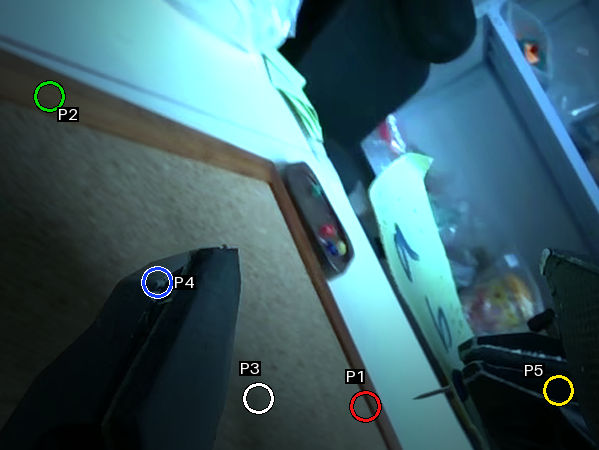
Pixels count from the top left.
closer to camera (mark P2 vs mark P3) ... Mark P2.
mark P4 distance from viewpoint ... 7.7cm.
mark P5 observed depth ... 11.3cm.
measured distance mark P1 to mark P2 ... 24.4cm.
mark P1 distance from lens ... 32.1cm.
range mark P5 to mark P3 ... 12.5cm.
